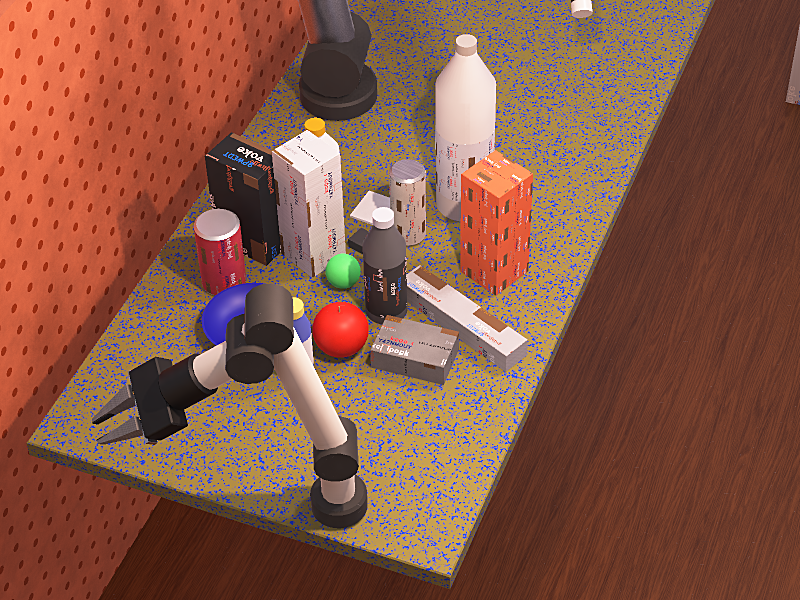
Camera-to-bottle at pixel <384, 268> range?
2.43 m
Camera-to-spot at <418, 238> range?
2.61 m
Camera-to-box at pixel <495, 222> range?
2.44 m
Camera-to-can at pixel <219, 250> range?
2.48 m
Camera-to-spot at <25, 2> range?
2.45 m
